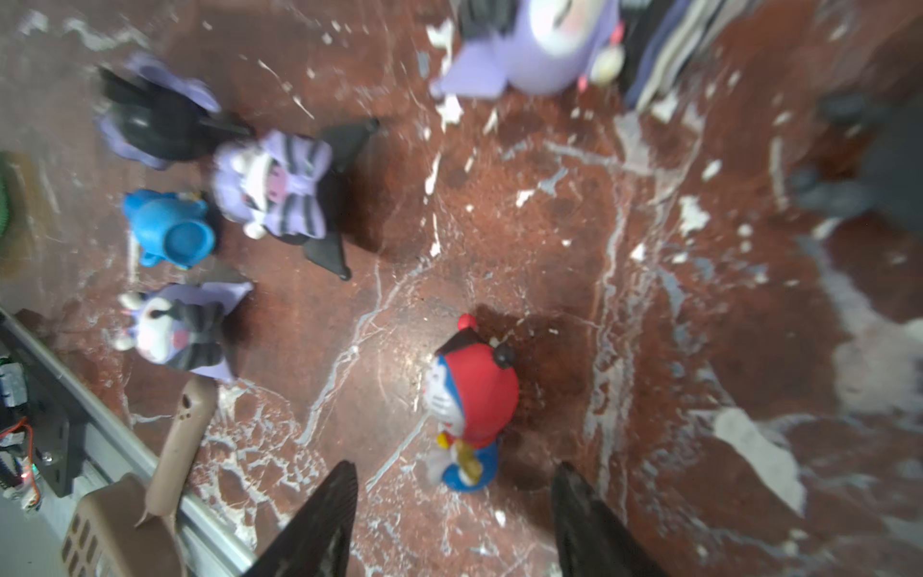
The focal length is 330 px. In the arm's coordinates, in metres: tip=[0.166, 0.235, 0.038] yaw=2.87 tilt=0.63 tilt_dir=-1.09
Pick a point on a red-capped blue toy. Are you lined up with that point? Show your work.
Red-capped blue toy: at (472, 383)
Spot straight below the gripper: (453, 467)
Offset right in the picture ≈ 0.007 m
Offset up in the picture ≈ 0.026 m
Picture right, in the arm's axes = (cos(yaw), sin(yaw)) = (cos(2.87), sin(2.87)) = (-0.963, 0.268)
Picture up, in the arm's axes = (-sin(yaw), cos(yaw)) = (-0.268, -0.963)
Move = offset right × picture right + offset up × picture up = 0.007 × (-0.963, 0.268) + 0.026 × (-0.268, -0.963) = (-0.014, -0.023) m
New position = tip + move = (0.166, 0.235) + (-0.014, -0.023) = (0.152, 0.212) m
Distance to move = √((-0.014)² + (-0.023)²) = 0.027 m
Lined up (within 0.02 m)? 0.027 ≥ 0.02, so no
